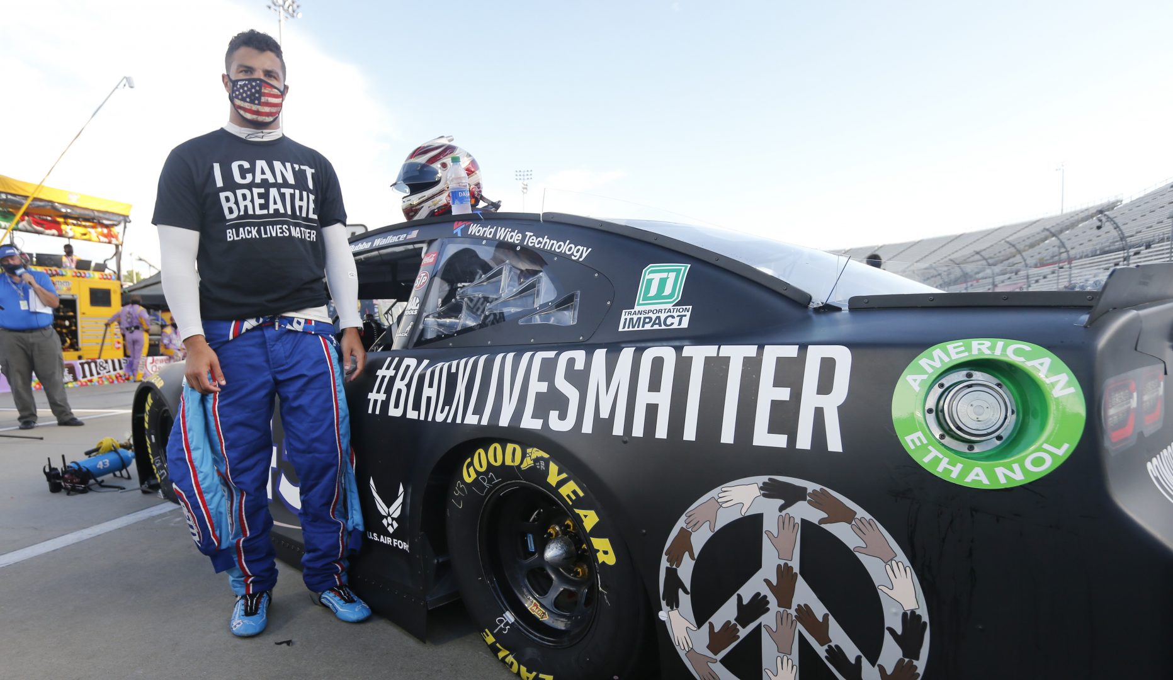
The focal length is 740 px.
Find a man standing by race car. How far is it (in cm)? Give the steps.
Position in the image: (260, 340)
Opposite edges: (242, 35), (260, 631)
Apparent size = √((260 - 242)² + (631 - 35)²) = 596 px
Real size ≈ 162.8 cm
Depth = focal length × real size / apparent size = 740 × 162.8 / 596 = 202.1 cm
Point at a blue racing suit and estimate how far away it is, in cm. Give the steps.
Position in the image: (247, 443)
Opposite edges: (265, 319), (272, 586)
Apparent size = √((272 - 265)² + (586 - 319)²) = 267 px
Real size ≈ 73.3 cm
Depth = focal length × real size / apparent size = 740 × 73.3 / 267 = 203.2 cm
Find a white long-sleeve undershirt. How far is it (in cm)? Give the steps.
Position in the image: (189, 278)
Opposite edges: (163, 262), (356, 273)
Apparent size = √((356 - 163)² + (273 - 262)²) = 193 px
Real size ≈ 50.7 cm
Depth = focal length × real size / apparent size = 740 × 50.7 / 193 = 194.4 cm
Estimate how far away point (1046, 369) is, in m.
1.143
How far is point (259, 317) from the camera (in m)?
2.021
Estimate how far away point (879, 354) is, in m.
1.246
